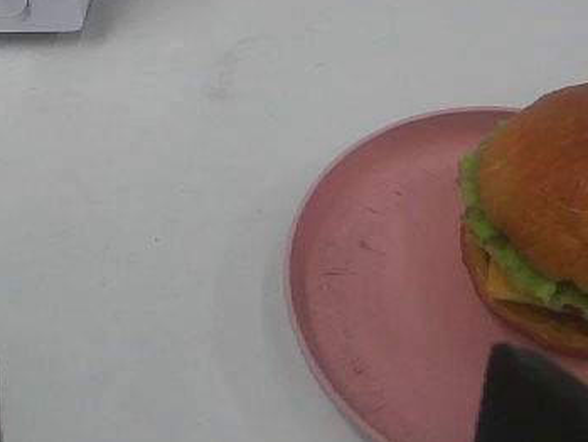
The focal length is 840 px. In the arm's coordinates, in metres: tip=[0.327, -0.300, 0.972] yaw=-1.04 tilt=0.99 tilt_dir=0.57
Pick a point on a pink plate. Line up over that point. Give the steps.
Pink plate: at (373, 307)
Where the gripper would land: below the image
Gap right in the image ≈ 0.057 m
Gap up in the image ≈ 0.141 m
Image right, in the arm's axes = (cos(yaw), sin(yaw)) = (cos(-1.04), sin(-1.04)) = (0.506, -0.862)
Image up, in the arm's axes = (-sin(yaw), cos(yaw)) = (0.862, 0.506)
Move = gap right × image right + gap up × image up = 0.057 × (0.506, -0.862) + 0.141 × (0.862, 0.506) = (0.150, 0.022) m
New position = tip + move = (0.327, -0.300) + (0.150, 0.022) = (0.477, -0.278) m
Distance to move = √(0.150² + 0.022²) = 0.152 m
Lined up before moving (within 0.02 m)? 0.152 ≥ 0.02, so no
